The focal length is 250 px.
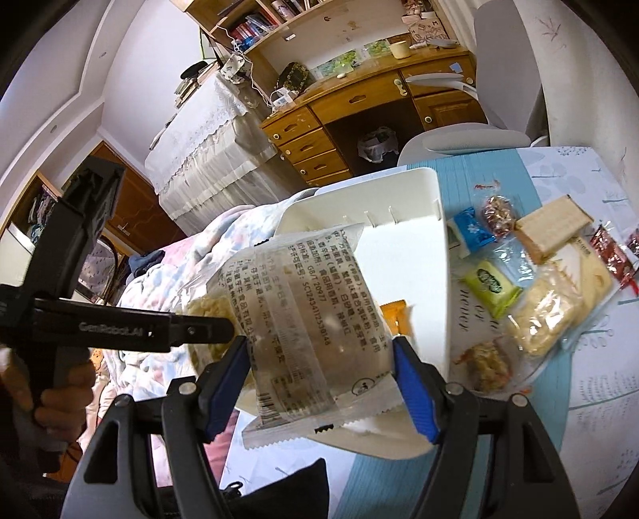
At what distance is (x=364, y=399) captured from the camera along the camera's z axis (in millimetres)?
106

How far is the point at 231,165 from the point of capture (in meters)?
1.377

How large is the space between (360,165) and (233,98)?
912 millimetres

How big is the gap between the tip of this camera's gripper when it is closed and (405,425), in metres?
0.167

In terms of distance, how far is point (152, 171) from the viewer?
1.853 m

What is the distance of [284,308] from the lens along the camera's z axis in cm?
11.8

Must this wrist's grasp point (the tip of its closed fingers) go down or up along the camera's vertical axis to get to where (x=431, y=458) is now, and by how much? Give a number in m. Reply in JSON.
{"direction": "down", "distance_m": 0.149}

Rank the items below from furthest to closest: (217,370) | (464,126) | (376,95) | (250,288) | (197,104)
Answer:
1. (197,104)
2. (376,95)
3. (464,126)
4. (250,288)
5. (217,370)

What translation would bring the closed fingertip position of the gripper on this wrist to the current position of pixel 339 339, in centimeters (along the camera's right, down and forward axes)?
(0.8, -0.6, -1.7)

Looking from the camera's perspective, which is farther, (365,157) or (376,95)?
(365,157)

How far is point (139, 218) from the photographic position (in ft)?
8.367

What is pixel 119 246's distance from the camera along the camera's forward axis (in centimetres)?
235.0

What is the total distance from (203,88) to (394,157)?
1.337 metres

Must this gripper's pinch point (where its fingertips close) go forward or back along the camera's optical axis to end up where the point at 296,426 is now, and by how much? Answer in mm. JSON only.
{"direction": "back", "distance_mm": 26}

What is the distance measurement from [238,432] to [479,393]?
34.2 cm

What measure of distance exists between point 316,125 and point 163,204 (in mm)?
1787

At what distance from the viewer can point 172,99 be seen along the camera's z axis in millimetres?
1505

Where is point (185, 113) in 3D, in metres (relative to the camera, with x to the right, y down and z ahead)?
(-0.967, -1.160, 1.278)

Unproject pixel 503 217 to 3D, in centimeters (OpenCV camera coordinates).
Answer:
(23.0, -7.2, 23.9)

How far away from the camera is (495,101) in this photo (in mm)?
452

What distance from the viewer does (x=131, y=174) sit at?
2411 mm

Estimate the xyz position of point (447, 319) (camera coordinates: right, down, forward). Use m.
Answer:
(0.100, 0.036, 0.172)

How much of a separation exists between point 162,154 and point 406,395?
240.2 centimetres

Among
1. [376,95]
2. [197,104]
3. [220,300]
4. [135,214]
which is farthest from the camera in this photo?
[135,214]

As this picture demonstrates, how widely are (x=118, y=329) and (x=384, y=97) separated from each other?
1215 millimetres

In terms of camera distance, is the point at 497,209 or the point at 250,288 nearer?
the point at 250,288

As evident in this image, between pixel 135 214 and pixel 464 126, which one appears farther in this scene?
pixel 135 214
